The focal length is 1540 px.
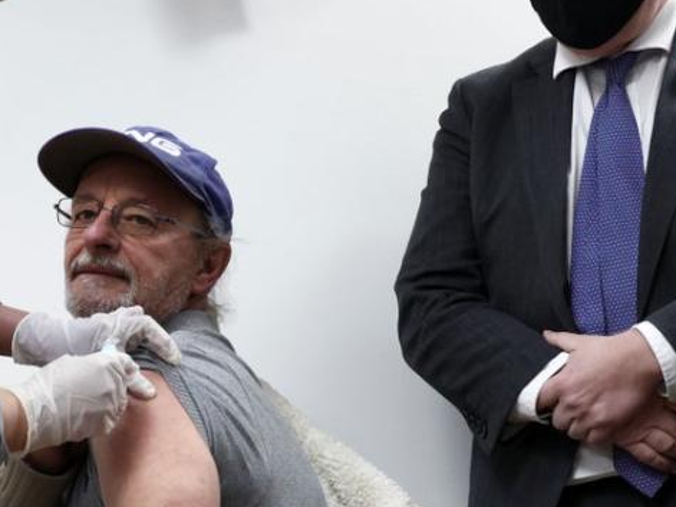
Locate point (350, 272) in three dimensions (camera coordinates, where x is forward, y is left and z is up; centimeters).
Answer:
(260, -2, -3)

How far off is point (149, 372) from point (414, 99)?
1152 mm

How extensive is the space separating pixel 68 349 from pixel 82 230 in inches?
10.4

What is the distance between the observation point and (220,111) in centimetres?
256

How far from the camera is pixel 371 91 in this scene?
2651mm

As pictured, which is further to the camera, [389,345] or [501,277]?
[389,345]

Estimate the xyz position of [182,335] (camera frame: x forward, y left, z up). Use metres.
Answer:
(1.80, 0.18, -0.10)

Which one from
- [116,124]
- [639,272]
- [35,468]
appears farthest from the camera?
[116,124]

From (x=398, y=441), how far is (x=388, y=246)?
1.08ft

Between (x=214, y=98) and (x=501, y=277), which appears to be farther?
(x=214, y=98)

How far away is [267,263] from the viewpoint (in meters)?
2.56

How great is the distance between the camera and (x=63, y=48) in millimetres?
2486

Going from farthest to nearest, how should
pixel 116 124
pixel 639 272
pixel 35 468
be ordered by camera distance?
pixel 116 124
pixel 639 272
pixel 35 468

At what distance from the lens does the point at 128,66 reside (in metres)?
2.52

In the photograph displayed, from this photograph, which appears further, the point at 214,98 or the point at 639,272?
the point at 214,98

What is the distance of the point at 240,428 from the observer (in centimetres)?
168

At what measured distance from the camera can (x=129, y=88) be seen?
99.1 inches

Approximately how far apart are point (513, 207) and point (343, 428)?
0.60 meters

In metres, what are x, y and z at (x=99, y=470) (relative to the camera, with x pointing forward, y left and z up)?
(1.61, 0.25, -0.23)

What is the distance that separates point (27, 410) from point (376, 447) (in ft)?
4.16

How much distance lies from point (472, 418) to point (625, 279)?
0.91 ft

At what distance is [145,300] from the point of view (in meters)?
1.90

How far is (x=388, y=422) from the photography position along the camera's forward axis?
8.53 ft
